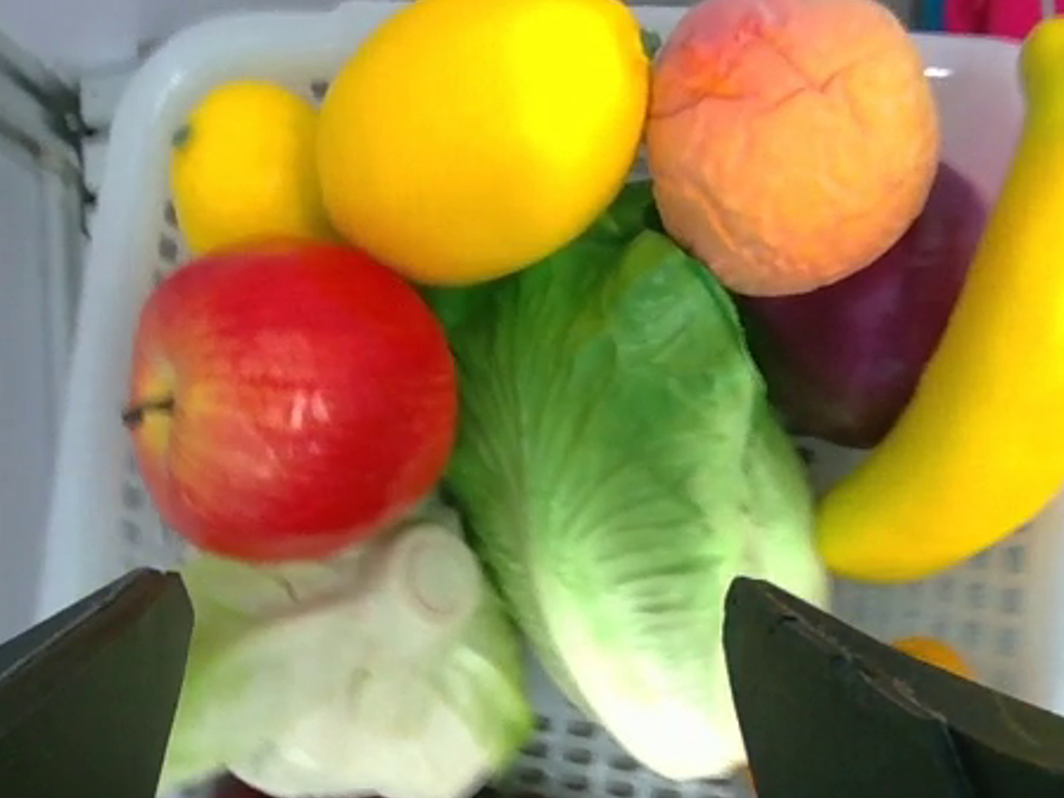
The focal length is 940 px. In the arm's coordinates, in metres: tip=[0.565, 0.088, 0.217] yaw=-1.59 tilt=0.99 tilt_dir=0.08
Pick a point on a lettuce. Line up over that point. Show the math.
Lettuce: pixel (628, 476)
Going straight down, the gripper lands at: (520, 589)
Offset right in the image ≈ 0.029 m
Offset up in the image ≈ 0.028 m
Image right, in the arm's axes = (cos(yaw), sin(yaw)) = (cos(-1.59), sin(-1.59)) = (-0.019, -1.000)
Image up, in the arm's axes = (-sin(yaw), cos(yaw)) = (1.000, -0.019)
Move = offset right × image right + offset up × image up = 0.029 × (-0.019, -1.000) + 0.028 × (1.000, -0.019) = (0.027, -0.030) m
Target = tip + move = (0.565, 0.088) + (0.027, -0.030) = (0.592, 0.058) m
Distance to move = √(0.027² + (-0.030)²) = 0.040 m
Lined up already (within 0.02 m)? 0.040 ≥ 0.02, so no
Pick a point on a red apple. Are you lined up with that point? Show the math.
Red apple: pixel (290, 416)
Going straight down, the gripper lands at: (520, 589)
Offset right in the image ≈ -0.041 m
Offset up in the image ≈ 0.036 m
Image right, in the arm's axes = (cos(yaw), sin(yaw)) = (cos(-1.59), sin(-1.59)) = (-0.019, -1.000)
Image up, in the arm's axes = (-sin(yaw), cos(yaw)) = (1.000, -0.019)
Move = offset right × image right + offset up × image up = -0.041 × (-0.019, -1.000) + 0.036 × (1.000, -0.019) = (0.037, 0.040) m
Target = tip + move = (0.565, 0.088) + (0.037, 0.040) = (0.602, 0.128) m
Distance to move = √(0.037² + 0.040²) = 0.054 m
Lined up (within 0.02 m)? 0.054 ≥ 0.02, so no
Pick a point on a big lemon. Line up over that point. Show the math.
Big lemon: pixel (480, 119)
Going straight down, the gripper lands at: (520, 589)
Offset right in the image ≈ -0.001 m
Offset up in the image ≈ 0.099 m
Image right, in the arm's axes = (cos(yaw), sin(yaw)) = (cos(-1.59), sin(-1.59)) = (-0.019, -1.000)
Image up, in the arm's axes = (-sin(yaw), cos(yaw)) = (1.000, -0.019)
Move = offset right × image right + offset up × image up = -0.001 × (-0.019, -1.000) + 0.099 × (1.000, -0.019) = (0.099, -0.001) m
Target = tip + move = (0.565, 0.088) + (0.099, -0.001) = (0.664, 0.087) m
Distance to move = √(0.099² + (-0.001)²) = 0.099 m
Lined up already (within 0.02 m)? 0.099 ≥ 0.02, so no
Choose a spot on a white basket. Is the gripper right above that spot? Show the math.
White basket: pixel (1024, 606)
Going straight down, the gripper lands at: (520, 589)
Offset right in the image ≈ 0.124 m
Offset up in the image ≈ -0.005 m
Image right, in the arm's axes = (cos(yaw), sin(yaw)) = (cos(-1.59), sin(-1.59)) = (-0.019, -1.000)
Image up, in the arm's axes = (-sin(yaw), cos(yaw)) = (1.000, -0.019)
Move = offset right × image right + offset up × image up = 0.124 × (-0.019, -1.000) + (-0.005) × (1.000, -0.019) = (-0.007, -0.124) m
Target = tip + move = (0.565, 0.088) + (-0.007, -0.124) = (0.558, -0.036) m
Distance to move = √((-0.007)² + (-0.124)²) = 0.124 m
Lined up (within 0.02 m)? 0.124 ≥ 0.02, so no
